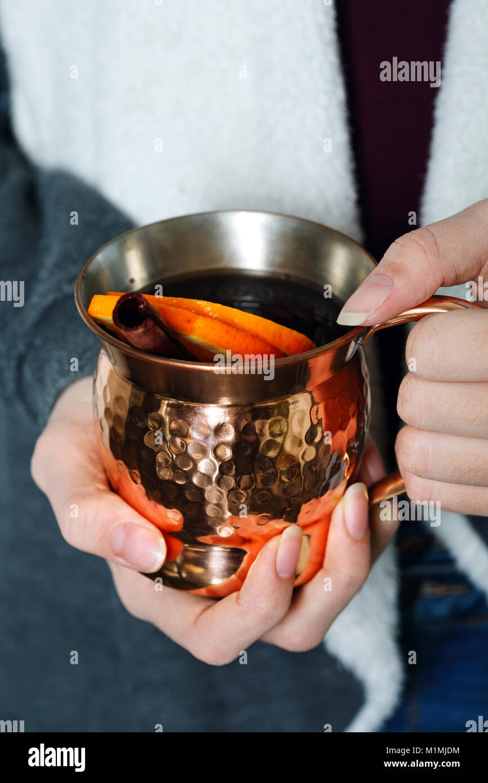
### Give the depth of the hammered copper mug at (233, 421) relative to the camera. Give it in mm.
I'd estimate 213 mm.

### How far off is the hammered copper mug at (233, 421) from the orange slice at (240, 323), in mm?
Looks like 29 mm.

### depth from camera for the orange slice at (240, 323)
Give it in mm.
Roughly 220 mm from the viewpoint.

